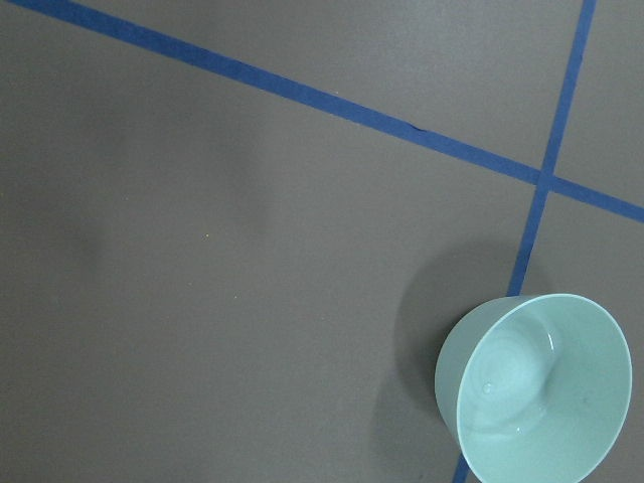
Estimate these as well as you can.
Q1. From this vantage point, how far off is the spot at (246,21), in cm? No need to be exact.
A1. 25cm

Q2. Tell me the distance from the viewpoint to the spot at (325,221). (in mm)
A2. 269mm

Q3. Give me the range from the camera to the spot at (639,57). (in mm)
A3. 313mm

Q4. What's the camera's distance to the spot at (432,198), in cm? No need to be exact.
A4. 28cm

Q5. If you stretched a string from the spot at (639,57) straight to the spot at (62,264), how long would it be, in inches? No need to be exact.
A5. 15in

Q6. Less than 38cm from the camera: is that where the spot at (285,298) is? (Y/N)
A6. Y

